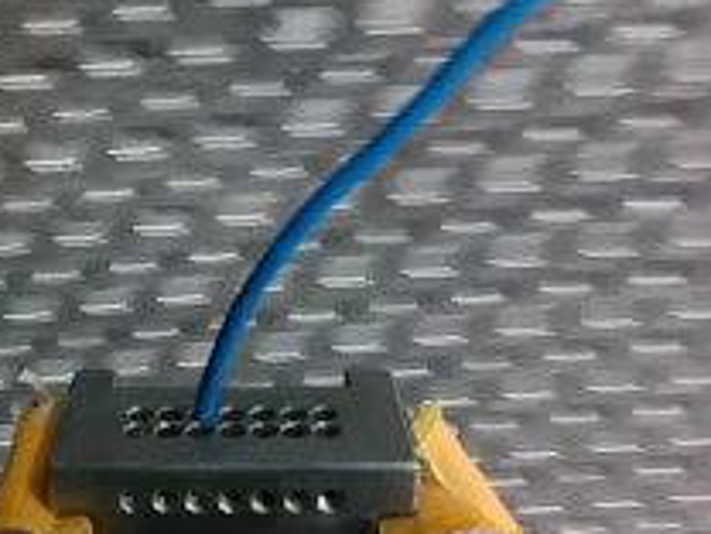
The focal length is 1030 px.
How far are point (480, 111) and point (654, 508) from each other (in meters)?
0.129

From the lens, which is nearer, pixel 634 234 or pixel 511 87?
pixel 511 87

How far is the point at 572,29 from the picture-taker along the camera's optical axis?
0.220 m

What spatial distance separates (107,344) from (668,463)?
0.150 metres

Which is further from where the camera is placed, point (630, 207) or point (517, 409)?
point (517, 409)

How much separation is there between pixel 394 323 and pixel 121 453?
14.8 cm

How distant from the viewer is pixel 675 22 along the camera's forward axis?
221mm

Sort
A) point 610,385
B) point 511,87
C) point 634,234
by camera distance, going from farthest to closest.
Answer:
1. point 610,385
2. point 634,234
3. point 511,87

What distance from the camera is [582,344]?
0.861 feet

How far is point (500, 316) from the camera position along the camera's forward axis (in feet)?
0.844

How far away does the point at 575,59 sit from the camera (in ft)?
0.735

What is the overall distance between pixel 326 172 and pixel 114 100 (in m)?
0.050

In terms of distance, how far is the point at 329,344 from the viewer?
0.260m

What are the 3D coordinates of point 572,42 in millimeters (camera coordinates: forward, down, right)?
(222, -46, 44)

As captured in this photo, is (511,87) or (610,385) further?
(610,385)

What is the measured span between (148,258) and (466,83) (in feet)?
0.275

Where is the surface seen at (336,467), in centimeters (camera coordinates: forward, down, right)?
(11.4, 2.2, -0.2)

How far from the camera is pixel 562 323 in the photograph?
259 millimetres

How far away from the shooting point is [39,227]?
0.239m

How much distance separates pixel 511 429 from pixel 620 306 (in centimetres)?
4.4

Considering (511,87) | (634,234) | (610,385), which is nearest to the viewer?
(511,87)

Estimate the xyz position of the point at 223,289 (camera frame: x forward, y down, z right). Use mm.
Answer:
(250, 5, -32)

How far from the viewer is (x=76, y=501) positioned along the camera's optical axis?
112 millimetres
